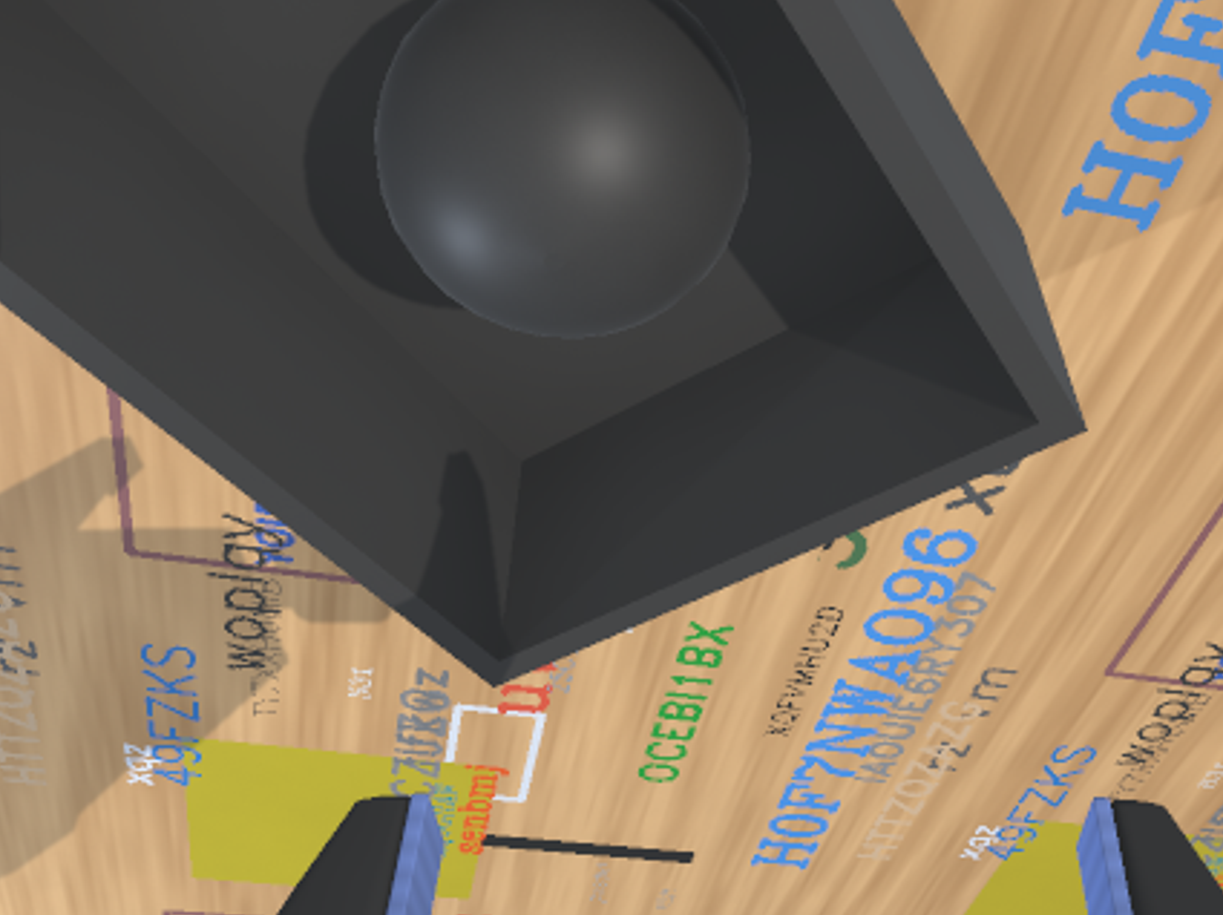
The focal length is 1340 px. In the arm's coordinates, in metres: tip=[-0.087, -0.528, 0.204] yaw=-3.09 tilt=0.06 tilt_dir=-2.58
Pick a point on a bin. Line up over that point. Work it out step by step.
Bin: pixel (378, 401)
Going straight down, the gripper lands at: (723, 131)
Gap right in the picture ≈ -0.076 m
Gap up in the picture ≈ -0.079 m
Picture right, in the arm's axes = (cos(yaw), sin(yaw)) = (cos(-3.09), sin(-3.09)) = (-0.999, -0.052)
Picture up, in the arm's axes = (-sin(yaw), cos(yaw)) = (0.052, -0.999)
Move = gap right · picture right + gap up · picture up = -0.076 · (-0.999, -0.052) + (-0.079) · (0.052, -0.999) = (0.072, 0.083) m
Target = tip + move = (-0.087, -0.528) + (0.072, 0.083) = (-0.015, -0.445) m
Distance to move = √(0.072² + 0.083²) = 0.110 m
Lined up before the move (within 0.02 m)? 0.110 ≥ 0.02, so no
